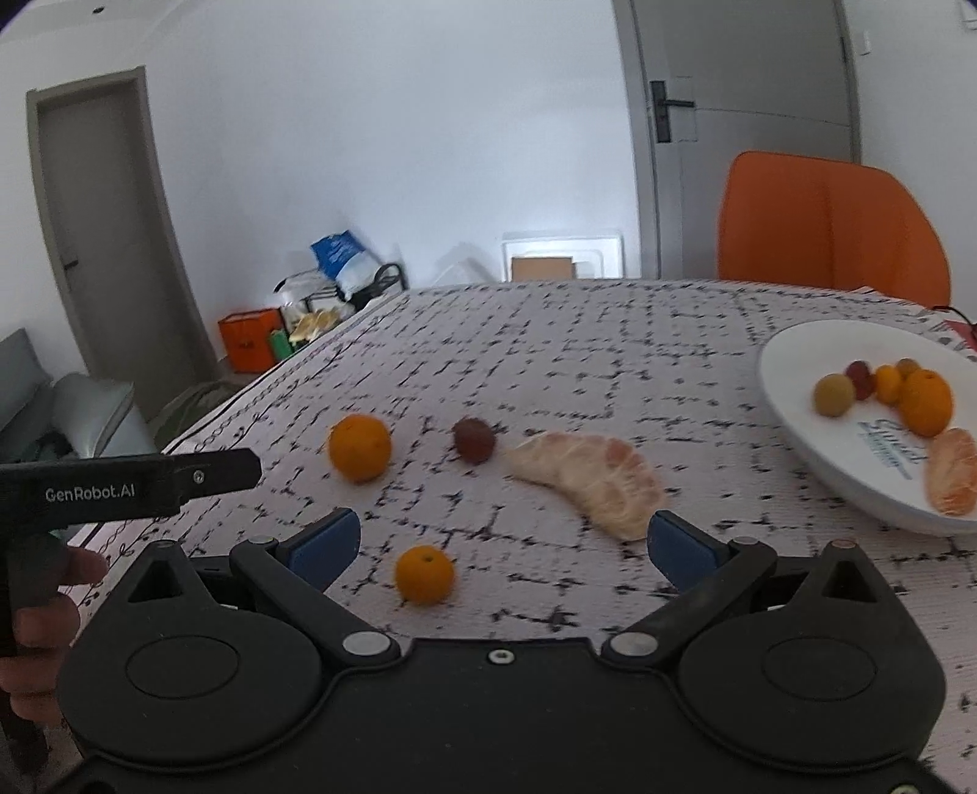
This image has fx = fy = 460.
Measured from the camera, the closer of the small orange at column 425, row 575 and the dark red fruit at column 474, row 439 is the small orange.
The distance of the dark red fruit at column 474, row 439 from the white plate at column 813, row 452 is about 0.17 meters.
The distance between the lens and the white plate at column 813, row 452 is 0.16 meters.
